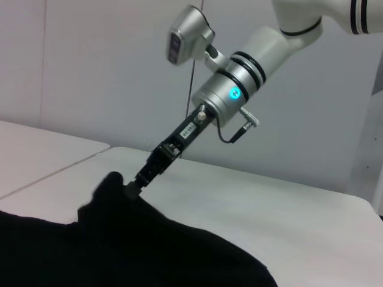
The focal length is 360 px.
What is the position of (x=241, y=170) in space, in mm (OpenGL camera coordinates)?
(123, -58, -833)

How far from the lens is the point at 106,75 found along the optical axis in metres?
0.860

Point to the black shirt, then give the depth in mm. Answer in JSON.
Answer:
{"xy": [114, 240], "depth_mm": 432}

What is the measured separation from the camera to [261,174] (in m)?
0.824

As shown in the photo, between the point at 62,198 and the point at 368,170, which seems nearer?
the point at 62,198

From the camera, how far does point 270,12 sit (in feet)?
2.471

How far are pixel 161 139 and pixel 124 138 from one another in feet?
0.307

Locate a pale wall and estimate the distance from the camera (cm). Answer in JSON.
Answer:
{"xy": [90, 72], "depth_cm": 86.6}

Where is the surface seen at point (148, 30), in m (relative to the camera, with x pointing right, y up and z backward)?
(-0.088, 0.256, -0.815)

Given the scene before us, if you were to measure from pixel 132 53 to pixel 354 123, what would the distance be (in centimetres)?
50.4

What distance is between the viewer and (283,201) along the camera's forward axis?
0.676 meters

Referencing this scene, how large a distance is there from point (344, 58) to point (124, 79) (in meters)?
0.478

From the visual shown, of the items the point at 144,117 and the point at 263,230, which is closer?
the point at 263,230

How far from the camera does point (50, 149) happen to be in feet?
2.530

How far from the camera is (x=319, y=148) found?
0.790 meters

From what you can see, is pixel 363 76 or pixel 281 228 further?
pixel 363 76

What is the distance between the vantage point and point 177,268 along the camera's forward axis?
39.8cm

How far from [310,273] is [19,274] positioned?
329 millimetres

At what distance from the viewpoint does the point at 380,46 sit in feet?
2.392
